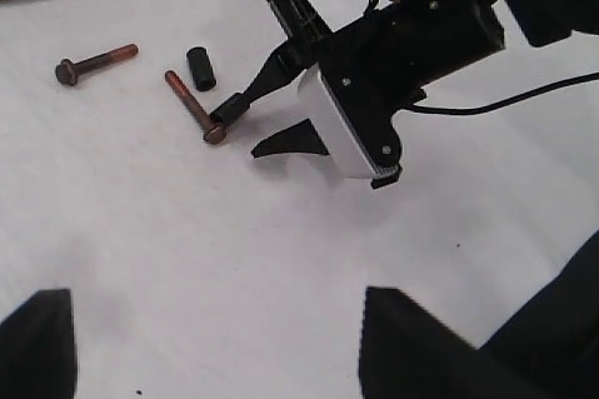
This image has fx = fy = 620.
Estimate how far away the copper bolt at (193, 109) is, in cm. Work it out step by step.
Actual span ≈ 7.3 cm
Endpoints: (165, 78), (222, 141)
Apparent span = sqrt((222 - 165)^2 + (141 - 78)^2) = 85 px
Depth = focal length * actual span / apparent span = 620 * 7.3 / 85 = 53.2 cm
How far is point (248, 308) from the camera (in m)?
0.44
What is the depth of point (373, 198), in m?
0.53
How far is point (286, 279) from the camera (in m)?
0.46
